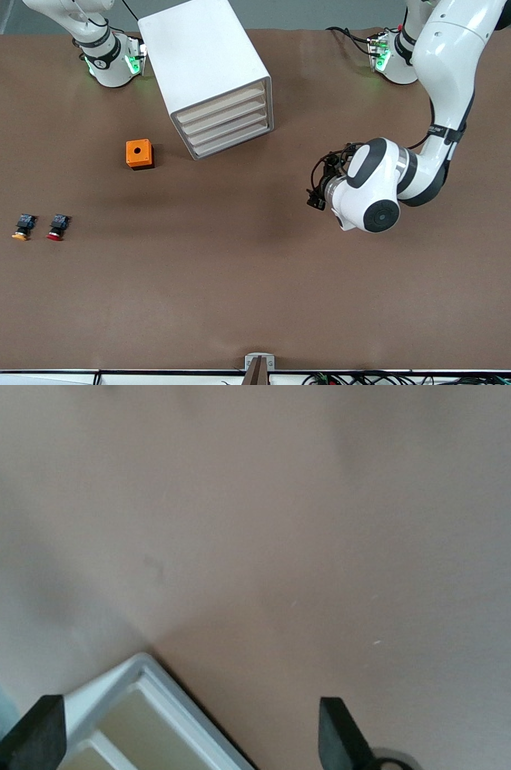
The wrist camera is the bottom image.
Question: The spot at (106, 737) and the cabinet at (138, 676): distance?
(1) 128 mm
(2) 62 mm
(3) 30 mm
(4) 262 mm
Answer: (2)

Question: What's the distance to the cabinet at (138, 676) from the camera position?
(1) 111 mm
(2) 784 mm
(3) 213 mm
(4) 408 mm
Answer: (4)

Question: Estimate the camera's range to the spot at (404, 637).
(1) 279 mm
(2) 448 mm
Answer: (1)

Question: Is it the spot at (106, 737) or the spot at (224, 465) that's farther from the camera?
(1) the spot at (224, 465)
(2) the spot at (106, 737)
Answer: (2)

